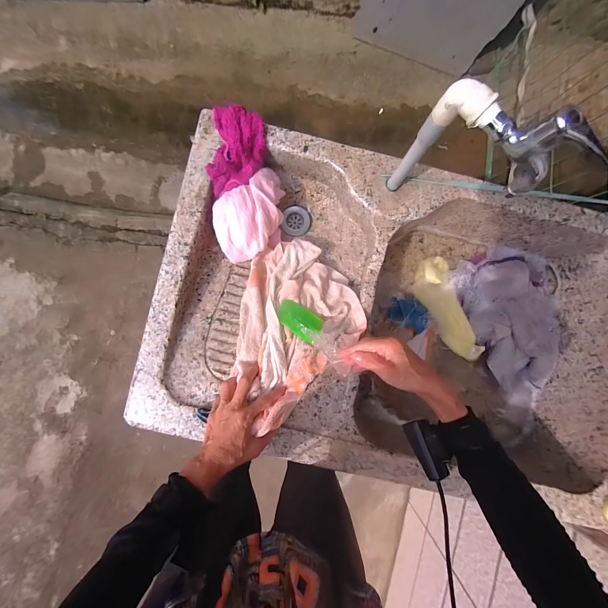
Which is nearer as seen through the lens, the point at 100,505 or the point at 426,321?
the point at 426,321

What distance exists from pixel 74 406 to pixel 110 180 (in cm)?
93.2

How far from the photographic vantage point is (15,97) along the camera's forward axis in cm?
119.4

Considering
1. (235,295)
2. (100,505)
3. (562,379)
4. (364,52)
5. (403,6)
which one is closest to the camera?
(235,295)

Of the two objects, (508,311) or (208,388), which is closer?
(208,388)

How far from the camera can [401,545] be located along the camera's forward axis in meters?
1.09

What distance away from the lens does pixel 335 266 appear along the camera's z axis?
1.794 feet

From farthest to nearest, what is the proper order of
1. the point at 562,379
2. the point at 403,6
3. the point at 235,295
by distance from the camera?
the point at 403,6
the point at 562,379
the point at 235,295

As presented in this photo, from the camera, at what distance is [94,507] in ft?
3.34

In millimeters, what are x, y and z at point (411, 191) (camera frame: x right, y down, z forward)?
(186, -195, 485)

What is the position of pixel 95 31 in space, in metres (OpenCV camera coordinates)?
(-0.900, -1.175, 1.208)

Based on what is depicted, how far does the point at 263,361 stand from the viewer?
45.1 centimetres

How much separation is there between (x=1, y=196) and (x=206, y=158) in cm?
121.5

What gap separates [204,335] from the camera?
488mm

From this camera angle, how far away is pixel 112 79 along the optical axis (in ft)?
4.02

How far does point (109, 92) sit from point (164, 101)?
0.23m

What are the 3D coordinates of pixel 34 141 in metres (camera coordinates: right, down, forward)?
(-1.158, -0.699, 1.204)

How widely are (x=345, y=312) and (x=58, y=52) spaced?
1.74 m

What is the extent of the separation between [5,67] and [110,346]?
1.30 m

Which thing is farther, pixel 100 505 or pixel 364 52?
pixel 364 52

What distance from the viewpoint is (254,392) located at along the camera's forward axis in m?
0.43

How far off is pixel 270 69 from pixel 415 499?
190.3 centimetres

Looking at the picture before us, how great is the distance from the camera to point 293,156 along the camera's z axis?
0.49m
